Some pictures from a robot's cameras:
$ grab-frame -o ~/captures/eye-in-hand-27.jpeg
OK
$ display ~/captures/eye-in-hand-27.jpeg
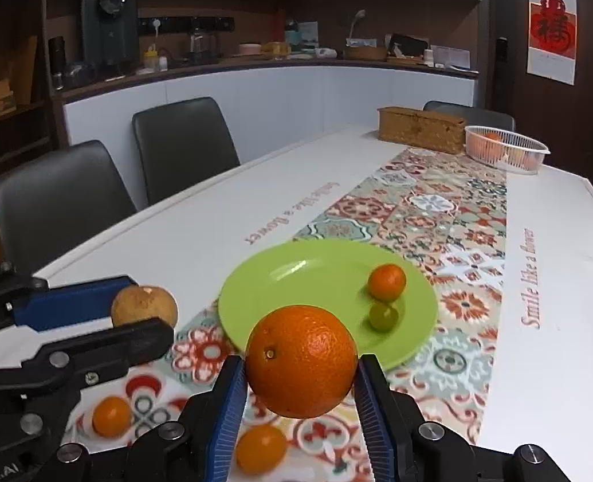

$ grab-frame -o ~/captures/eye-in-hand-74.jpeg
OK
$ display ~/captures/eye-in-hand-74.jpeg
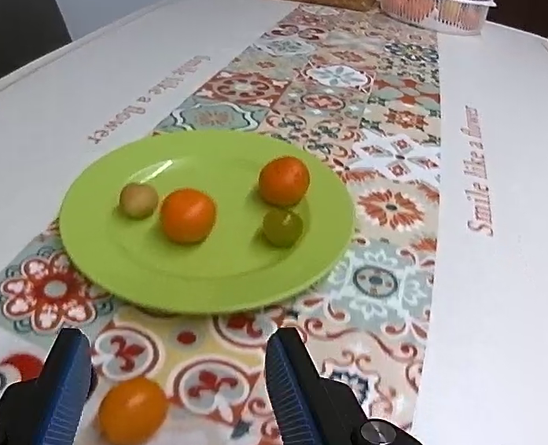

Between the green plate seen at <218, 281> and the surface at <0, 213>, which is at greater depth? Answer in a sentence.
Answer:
The surface at <0, 213> lies farther out.
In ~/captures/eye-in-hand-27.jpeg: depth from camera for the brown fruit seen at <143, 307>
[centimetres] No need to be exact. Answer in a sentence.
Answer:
It's 13cm away.
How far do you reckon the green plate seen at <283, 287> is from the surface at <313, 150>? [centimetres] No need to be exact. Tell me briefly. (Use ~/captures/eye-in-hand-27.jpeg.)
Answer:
Around 62cm.
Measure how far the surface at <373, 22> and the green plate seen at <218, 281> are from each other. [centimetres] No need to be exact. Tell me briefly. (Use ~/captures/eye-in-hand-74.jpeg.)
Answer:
76cm
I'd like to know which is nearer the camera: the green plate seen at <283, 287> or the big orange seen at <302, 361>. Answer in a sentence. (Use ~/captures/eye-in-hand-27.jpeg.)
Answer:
That would be the big orange.
